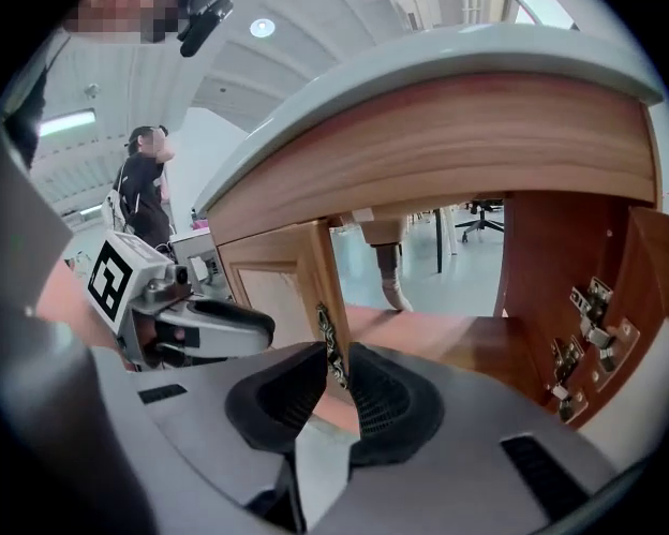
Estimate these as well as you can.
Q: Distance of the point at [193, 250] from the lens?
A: About 64.7 cm.
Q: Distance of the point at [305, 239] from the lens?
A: About 14.9 cm.
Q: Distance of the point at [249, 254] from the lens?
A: About 22.4 cm.
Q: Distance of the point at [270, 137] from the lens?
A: About 11.1 cm.
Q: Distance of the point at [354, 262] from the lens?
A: About 129.8 cm.
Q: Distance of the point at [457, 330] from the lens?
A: About 27.3 cm.
